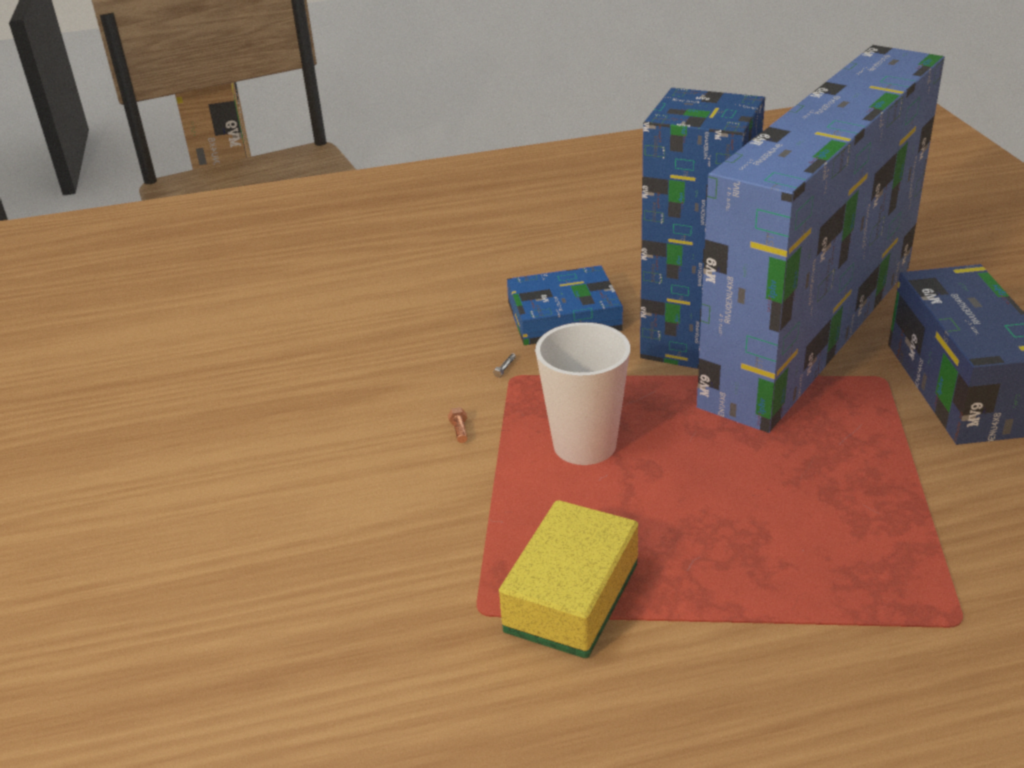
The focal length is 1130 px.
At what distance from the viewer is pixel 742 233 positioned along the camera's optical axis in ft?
2.479

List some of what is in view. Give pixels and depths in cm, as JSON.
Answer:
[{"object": "sponge", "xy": [569, 578], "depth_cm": 67.0}]

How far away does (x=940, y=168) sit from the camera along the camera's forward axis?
1.175m

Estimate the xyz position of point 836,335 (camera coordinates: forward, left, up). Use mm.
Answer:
(892, -256, 38)

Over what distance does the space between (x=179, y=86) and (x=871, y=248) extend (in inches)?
71.60

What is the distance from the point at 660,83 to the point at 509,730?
11.806 ft

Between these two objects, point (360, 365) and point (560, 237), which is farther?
point (560, 237)

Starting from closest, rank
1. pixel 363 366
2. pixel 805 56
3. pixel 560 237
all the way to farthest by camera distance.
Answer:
1. pixel 363 366
2. pixel 560 237
3. pixel 805 56

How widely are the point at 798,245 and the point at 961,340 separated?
14.5 centimetres

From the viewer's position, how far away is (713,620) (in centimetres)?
68.7

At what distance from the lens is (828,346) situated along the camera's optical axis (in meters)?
0.884

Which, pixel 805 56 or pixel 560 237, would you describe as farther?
pixel 805 56

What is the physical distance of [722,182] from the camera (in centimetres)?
74.5

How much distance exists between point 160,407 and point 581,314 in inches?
13.74

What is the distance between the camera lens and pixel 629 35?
4393 millimetres

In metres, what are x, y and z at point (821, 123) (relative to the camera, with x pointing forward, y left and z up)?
(0.803, -0.220, 0.185)

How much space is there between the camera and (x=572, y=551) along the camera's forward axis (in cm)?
68.8

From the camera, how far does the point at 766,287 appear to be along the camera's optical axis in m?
0.766
